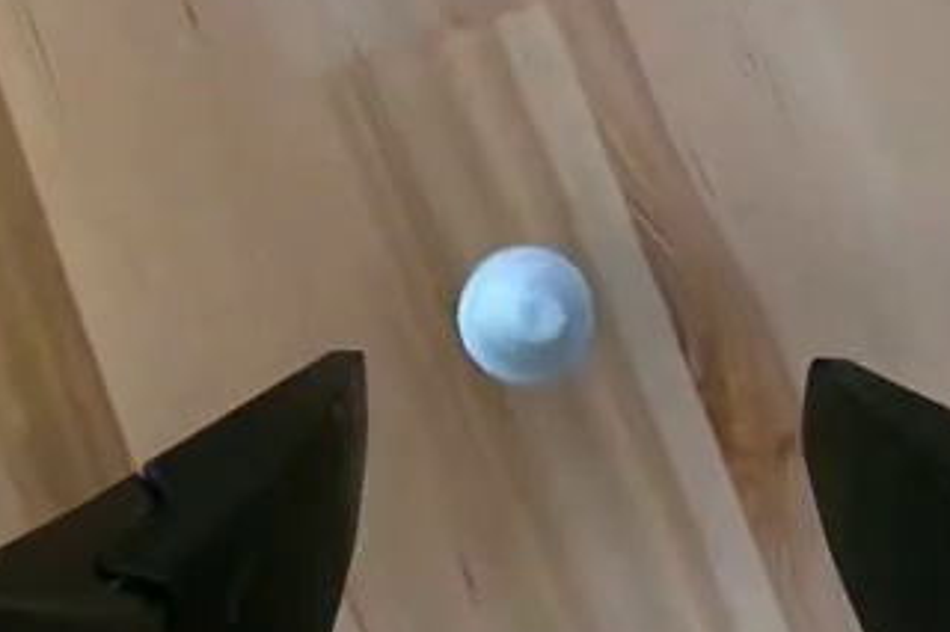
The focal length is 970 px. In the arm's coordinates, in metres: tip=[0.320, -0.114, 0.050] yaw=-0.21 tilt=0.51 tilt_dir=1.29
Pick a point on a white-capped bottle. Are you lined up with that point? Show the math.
White-capped bottle: pixel (523, 313)
Spot straight below the gripper: (571, 404)
Error right in the picture ≈ -0.010 m
Error up in the picture ≈ 0.011 m
Picture right, in the arm's axes = (cos(yaw), sin(yaw)) = (cos(-0.21), sin(-0.21)) = (0.978, -0.208)
Picture up, in the arm's axes = (-sin(yaw), cos(yaw)) = (0.208, 0.978)
Move = error right · picture right + error up · picture up = -0.010 · (0.978, -0.208) + 0.011 · (0.208, 0.978) = (-0.007, 0.013) m
New position = tip + move = (0.320, -0.114) + (-0.007, 0.013) = (0.313, -0.101) m
Length of the move = √((-0.007)² + 0.013²) = 0.015 m
Lined up (within 0.02 m)? 0.015 < 0.02, so yes
